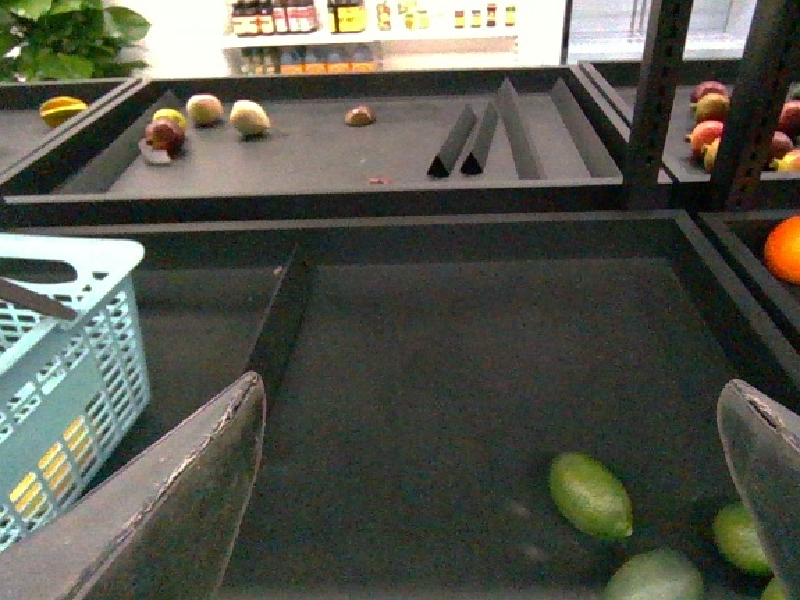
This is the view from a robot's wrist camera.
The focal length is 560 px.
The range from the camera to the basket is 48 cm.
The range from the camera to the green fruit near (589,494) is 48 cm.
Straight-line distance, the green fruit near (589,494) to the basket near (73,376): 46 cm.
A grasp on the green fruit near (589,494) requires a jaw opening of about 6 cm.
